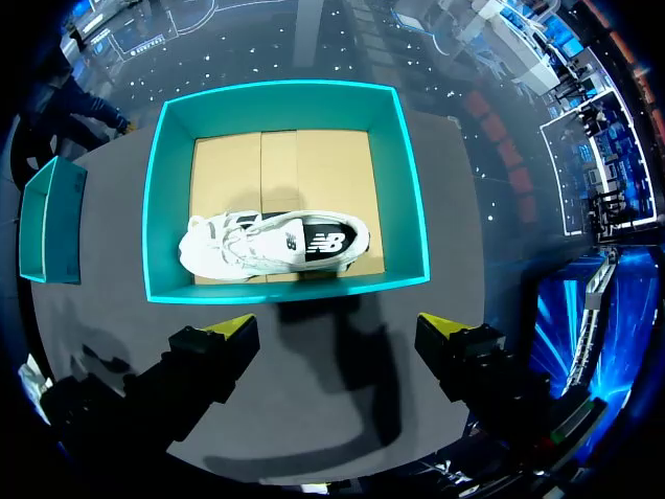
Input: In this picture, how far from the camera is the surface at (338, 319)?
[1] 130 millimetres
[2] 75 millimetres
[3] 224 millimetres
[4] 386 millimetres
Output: [4] 386 millimetres
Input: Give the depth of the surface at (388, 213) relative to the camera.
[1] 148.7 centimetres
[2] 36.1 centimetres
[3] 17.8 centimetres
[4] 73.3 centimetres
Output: [2] 36.1 centimetres
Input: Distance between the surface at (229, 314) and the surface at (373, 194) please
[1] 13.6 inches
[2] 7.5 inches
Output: [1] 13.6 inches
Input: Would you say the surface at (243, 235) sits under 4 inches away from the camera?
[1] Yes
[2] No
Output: [2] No
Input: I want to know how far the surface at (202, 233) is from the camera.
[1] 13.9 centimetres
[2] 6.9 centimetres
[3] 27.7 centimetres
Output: [3] 27.7 centimetres
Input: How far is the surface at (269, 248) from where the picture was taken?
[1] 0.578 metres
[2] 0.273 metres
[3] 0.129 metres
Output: [2] 0.273 metres
